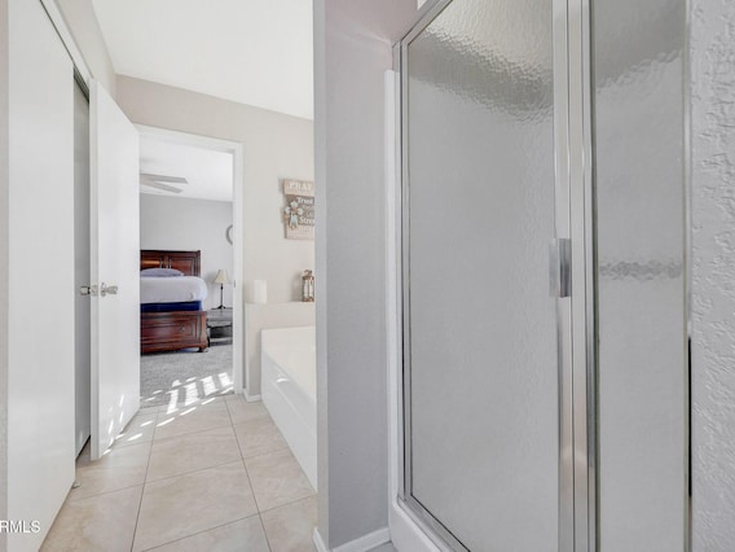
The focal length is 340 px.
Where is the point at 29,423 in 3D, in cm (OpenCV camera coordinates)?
(-116, 50, 114)

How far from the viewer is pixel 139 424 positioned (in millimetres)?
2289

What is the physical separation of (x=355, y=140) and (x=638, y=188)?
2.82 ft

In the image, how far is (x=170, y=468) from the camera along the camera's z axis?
1.77 m

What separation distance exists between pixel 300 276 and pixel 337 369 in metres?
2.06

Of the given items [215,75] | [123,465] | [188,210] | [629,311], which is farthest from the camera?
[188,210]

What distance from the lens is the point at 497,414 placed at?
919 mm

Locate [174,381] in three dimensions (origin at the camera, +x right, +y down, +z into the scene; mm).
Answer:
(-1842, 1001, 3186)

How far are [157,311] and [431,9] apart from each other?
432 centimetres

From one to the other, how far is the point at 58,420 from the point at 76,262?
2.83ft

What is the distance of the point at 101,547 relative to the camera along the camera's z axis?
4.14ft

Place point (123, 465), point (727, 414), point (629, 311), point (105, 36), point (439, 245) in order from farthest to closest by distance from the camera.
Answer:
point (105, 36), point (123, 465), point (439, 245), point (629, 311), point (727, 414)

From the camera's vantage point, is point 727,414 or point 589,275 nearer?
point 727,414

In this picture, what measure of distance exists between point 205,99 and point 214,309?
16.6 feet

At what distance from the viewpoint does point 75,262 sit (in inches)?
71.1

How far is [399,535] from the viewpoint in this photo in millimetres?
1231

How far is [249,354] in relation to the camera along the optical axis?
2.79 meters

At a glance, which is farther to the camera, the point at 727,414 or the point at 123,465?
the point at 123,465

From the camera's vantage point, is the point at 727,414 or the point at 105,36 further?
the point at 105,36

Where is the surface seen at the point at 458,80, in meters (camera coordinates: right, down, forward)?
(0.27, -0.58, 1.01)

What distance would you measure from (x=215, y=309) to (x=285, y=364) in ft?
17.8

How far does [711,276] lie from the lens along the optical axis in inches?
14.0

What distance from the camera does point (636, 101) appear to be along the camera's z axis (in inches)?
24.2
